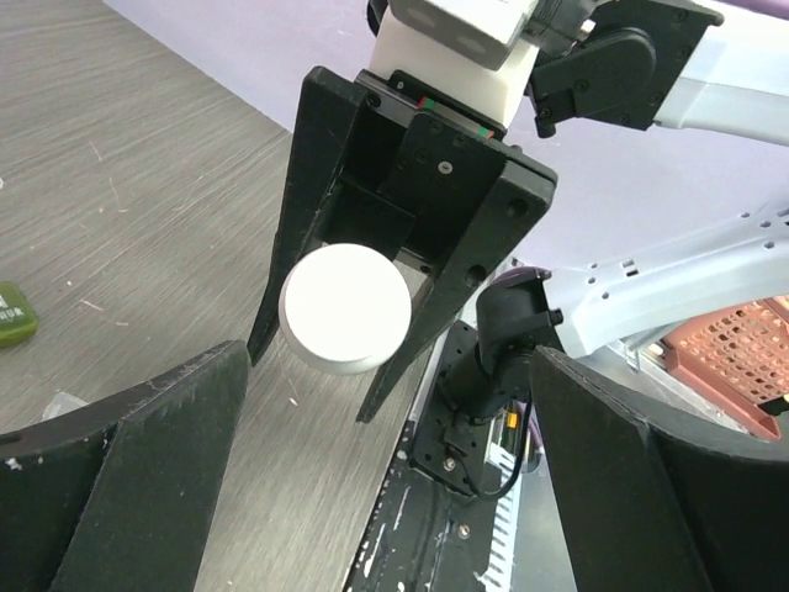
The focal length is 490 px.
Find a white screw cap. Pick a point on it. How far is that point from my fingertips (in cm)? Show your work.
Where the fingertips would meet: pixel (387, 353), depth ≈ 14.9 cm
White screw cap: pixel (343, 299), depth ≈ 17.1 cm
Forward = object depth − fingertip depth = 17.1 − 14.9 = 2.2 cm
Right of the fingertips ≈ -1.6 cm
Down from the fingertips ≈ -1.6 cm
Straight-line distance = √(forward² + right² + down²) = √(2.2² + (-1.6)² + (-1.6)²) = 3.2 cm
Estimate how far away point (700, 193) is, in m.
0.598
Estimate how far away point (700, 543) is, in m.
0.069
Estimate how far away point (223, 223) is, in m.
0.483
